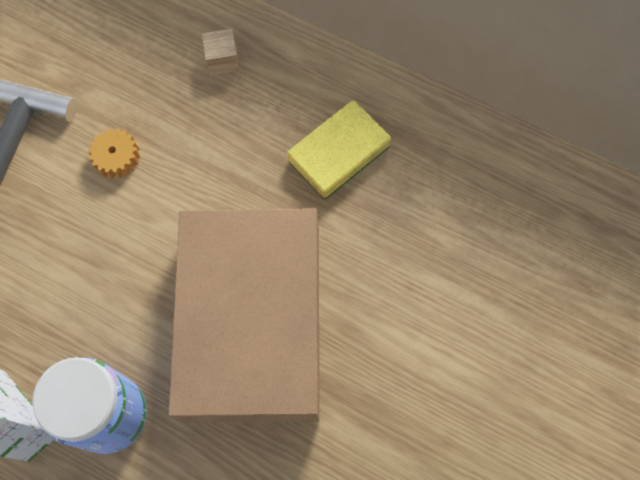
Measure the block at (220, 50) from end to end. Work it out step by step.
Actual size ~ 4.6 cm
Edges: (217, 31), (224, 72)
Apparent size = sqrt((224 - 217)**2 + (72 - 31)**2) = 42 px
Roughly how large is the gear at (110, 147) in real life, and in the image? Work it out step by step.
Actual size ~ 5.8 cm
Edges: (101, 131), (127, 175)
Apparent size = sqrt((127 - 101)**2 + (175 - 131)**2) = 51 px
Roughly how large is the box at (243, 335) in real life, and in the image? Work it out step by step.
Actual size ~ 20.8 cm
Edges: (243, 210), (244, 421)
Apparent size = sqrt((244 - 243)**2 + (421 - 210)**2) = 211 px
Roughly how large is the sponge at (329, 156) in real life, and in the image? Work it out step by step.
Actual size ~ 9.9 cm
Edges: (304, 177), (373, 121)
Apparent size = sqrt((373 - 304)**2 + (177 - 121)**2) = 89 px
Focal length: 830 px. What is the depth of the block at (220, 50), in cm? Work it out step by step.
Distance = focal length * actual size / apparent size = 830 * 4.6 / 42 = 90.9 cm
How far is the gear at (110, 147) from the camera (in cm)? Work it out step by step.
Distance = focal length * actual size / apparent size = 830 * 5.8 / 51 = 94.4 cm
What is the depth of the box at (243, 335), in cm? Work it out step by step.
Distance = focal length * actual size / apparent size = 830 * 20.8 / 211 = 81.8 cm
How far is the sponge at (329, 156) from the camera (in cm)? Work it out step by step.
Distance = focal length * actual size / apparent size = 830 * 9.9 / 89 = 92.3 cm
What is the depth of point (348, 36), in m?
1.207
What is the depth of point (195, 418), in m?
0.802
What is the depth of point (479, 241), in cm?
88.8
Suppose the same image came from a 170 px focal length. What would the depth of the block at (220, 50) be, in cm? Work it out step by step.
Distance = focal length * actual size / apparent size = 170 * 4.6 / 42 = 18.6 cm
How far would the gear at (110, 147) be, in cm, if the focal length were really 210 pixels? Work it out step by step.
Distance = focal length * actual size / apparent size = 210 * 5.8 / 51 = 23.9 cm
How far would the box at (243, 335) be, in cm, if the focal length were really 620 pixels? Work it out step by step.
Distance = focal length * actual size / apparent size = 620 * 20.8 / 211 = 61.1 cm
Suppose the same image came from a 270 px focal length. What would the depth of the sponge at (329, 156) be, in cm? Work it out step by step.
Distance = focal length * actual size / apparent size = 270 * 9.9 / 89 = 30.0 cm
